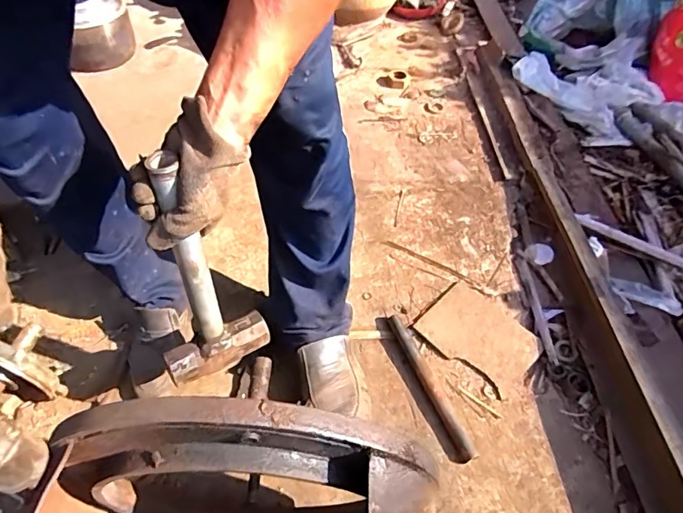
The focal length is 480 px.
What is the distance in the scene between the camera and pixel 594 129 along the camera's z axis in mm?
1187

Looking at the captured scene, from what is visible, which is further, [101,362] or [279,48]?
[101,362]

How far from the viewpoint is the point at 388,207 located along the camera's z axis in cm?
105.8

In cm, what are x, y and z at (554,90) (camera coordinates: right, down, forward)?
(57.0, -44.4, 129.2)

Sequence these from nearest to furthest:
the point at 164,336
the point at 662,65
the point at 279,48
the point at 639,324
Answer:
the point at 279,48, the point at 164,336, the point at 639,324, the point at 662,65

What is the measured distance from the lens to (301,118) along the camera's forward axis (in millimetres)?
503

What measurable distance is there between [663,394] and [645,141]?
2.184 feet

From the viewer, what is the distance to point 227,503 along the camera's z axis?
0.69 meters

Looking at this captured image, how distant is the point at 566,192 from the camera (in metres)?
1.04

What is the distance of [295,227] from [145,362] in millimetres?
378

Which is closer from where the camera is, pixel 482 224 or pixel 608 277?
pixel 608 277

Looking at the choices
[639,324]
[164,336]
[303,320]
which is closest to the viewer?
[303,320]

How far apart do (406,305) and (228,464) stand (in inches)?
23.16

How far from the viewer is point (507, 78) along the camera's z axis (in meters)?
1.32

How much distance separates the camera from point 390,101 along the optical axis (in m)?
1.32

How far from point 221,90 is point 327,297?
0.35m

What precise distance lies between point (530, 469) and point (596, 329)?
0.27 m

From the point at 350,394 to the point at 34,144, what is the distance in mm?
522

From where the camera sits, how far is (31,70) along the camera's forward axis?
0.50m

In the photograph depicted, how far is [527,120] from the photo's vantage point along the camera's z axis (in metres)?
1.19

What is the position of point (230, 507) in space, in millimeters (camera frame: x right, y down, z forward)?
(-158, 356, 684)

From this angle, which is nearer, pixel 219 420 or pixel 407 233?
pixel 219 420

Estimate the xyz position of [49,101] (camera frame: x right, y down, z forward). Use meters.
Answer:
(-0.312, -0.165, 0.513)
